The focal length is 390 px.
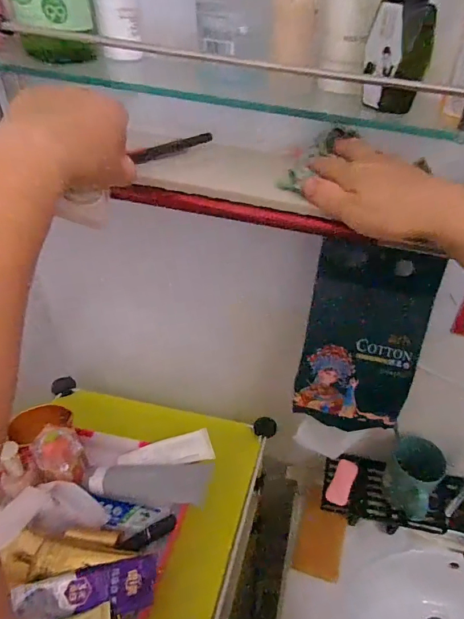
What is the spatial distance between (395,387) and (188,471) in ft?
0.98

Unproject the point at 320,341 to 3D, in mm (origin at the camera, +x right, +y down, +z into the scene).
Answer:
(108, 41, 463)

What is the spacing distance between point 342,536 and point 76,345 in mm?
565

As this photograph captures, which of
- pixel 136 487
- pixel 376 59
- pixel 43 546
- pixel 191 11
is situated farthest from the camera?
pixel 136 487

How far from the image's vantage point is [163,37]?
1.205 feet

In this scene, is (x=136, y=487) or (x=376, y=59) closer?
(x=376, y=59)

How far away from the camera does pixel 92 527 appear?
1.606ft

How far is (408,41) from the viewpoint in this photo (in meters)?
0.28

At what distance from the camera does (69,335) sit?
691 millimetres

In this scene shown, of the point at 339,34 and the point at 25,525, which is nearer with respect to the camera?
the point at 339,34

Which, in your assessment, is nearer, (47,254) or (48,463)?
(48,463)

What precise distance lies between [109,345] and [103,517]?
11.31 inches

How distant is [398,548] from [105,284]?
685mm

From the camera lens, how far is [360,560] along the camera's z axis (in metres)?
0.64

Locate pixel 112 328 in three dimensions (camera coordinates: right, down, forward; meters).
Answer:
(-0.198, 0.037, 0.701)

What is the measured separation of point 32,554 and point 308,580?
1.421 feet

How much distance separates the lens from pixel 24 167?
0.25 m

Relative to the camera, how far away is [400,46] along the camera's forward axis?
27.8 centimetres

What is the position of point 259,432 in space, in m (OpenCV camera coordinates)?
(0.045, 0.198, 0.616)

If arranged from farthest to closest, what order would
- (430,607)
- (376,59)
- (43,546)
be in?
(430,607) > (43,546) > (376,59)

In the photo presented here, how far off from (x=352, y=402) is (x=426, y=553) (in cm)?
41.2

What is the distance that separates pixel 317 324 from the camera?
462mm

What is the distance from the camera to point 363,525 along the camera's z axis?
0.66m
